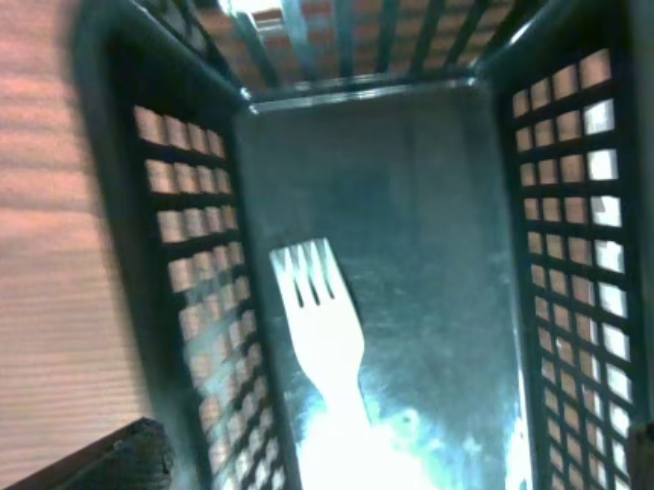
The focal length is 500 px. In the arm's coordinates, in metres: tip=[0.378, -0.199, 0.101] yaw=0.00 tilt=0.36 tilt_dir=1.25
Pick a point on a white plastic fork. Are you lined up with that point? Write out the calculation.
White plastic fork: at (320, 311)
Going straight down, the gripper lands at: (360, 327)
Error right in the image ≈ -0.016 m
Error up in the image ≈ 0.006 m
Image right, in the arm's axes = (cos(yaw), sin(yaw)) = (cos(0.00), sin(0.00)) = (1.000, 0.000)
Image up, in the arm's axes = (-sin(yaw), cos(yaw)) = (0.000, 1.000)
Move = error right · image right + error up · image up = -0.016 · (1.000, 0.000) + 0.006 · (0.000, 1.000) = (-0.016, 0.006) m
New position = tip + move = (0.378, -0.199) + (-0.016, 0.006) = (0.362, -0.193) m
Distance to move = √((-0.016)² + 0.006²) = 0.017 m
Lined up (within 0.02 m)? 0.017 < 0.02, so yes
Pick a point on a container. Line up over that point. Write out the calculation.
Container: at (455, 150)
Going straight down, the gripper lands at: (360, 327)
Error right in the image ≈ 0.036 m
Error up in the image ≈ 0.070 m
Image right, in the arm's axes = (cos(yaw), sin(yaw)) = (cos(0.00), sin(0.00)) = (1.000, 0.000)
Image up, in the arm's axes = (-sin(yaw), cos(yaw)) = (0.000, 1.000)
Move = error right · image right + error up · image up = 0.036 · (1.000, 0.000) + 0.070 · (0.000, 1.000) = (0.036, 0.070) m
New position = tip + move = (0.378, -0.199) + (0.036, 0.070) = (0.414, -0.129) m
Distance to move = √(0.036² + 0.070²) = 0.079 m
Lined up before moving (within 0.02 m)? 0.079 ≥ 0.02, so no
